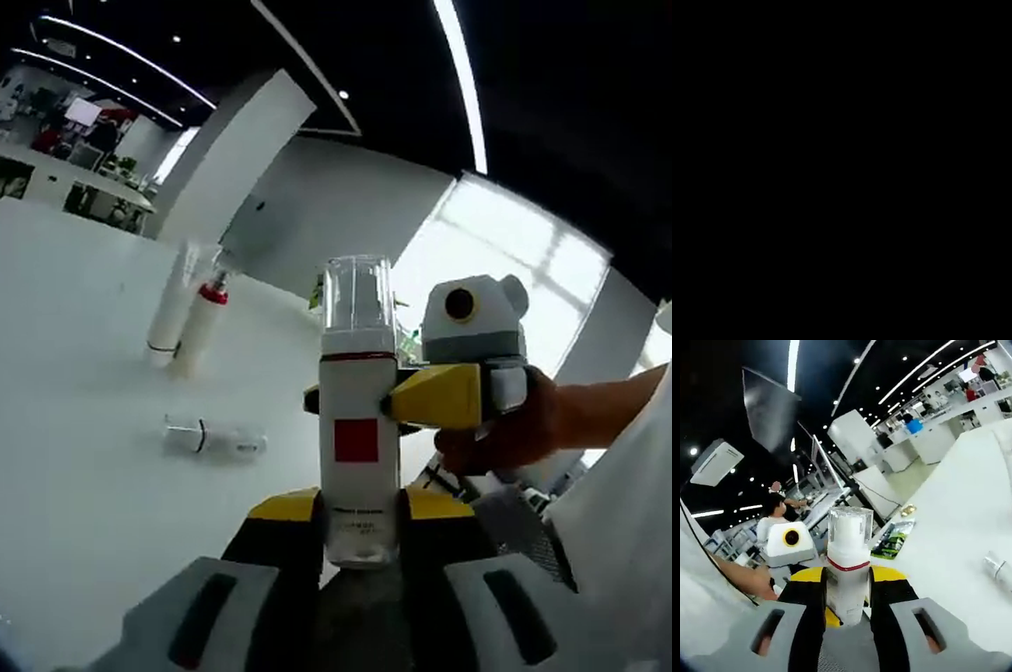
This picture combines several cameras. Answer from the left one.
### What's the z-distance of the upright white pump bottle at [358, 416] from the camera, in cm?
I'd estimate 9.8 centimetres.

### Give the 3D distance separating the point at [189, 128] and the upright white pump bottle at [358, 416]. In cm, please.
Roughly 636.1 centimetres in a straight line.

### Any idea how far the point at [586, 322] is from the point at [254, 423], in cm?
Around 280.0 centimetres.

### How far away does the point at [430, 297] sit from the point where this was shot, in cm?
That's 21.5 centimetres.

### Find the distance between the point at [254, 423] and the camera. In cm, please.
Close to 38.2 centimetres.

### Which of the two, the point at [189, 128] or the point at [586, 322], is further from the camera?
The farther one is the point at [189, 128].

